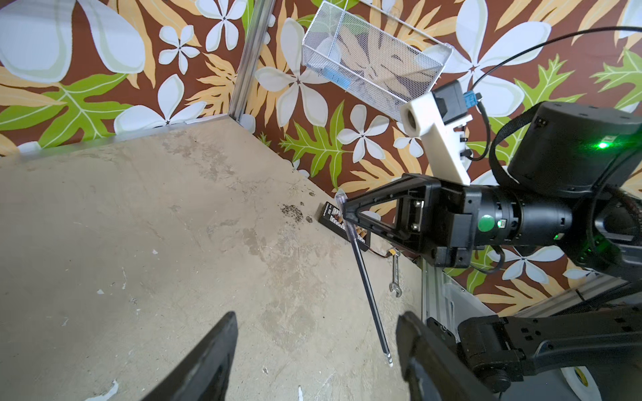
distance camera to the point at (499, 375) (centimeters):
33.1
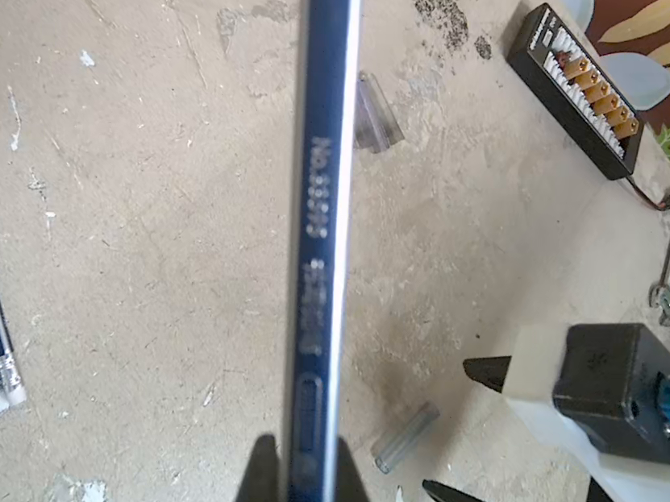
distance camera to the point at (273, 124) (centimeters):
31.7
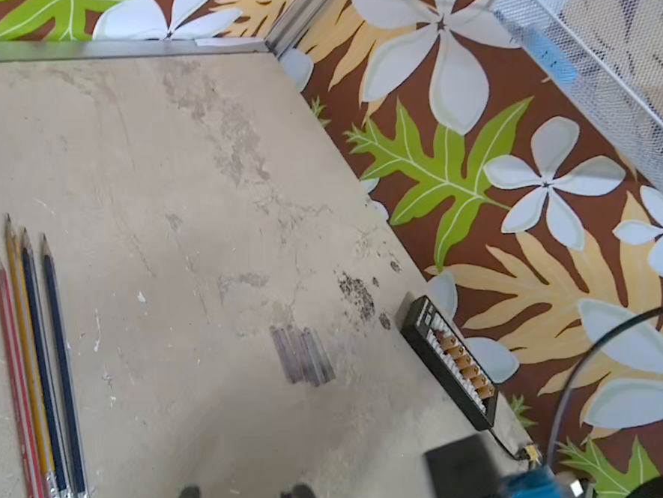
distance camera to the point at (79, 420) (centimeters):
30.6
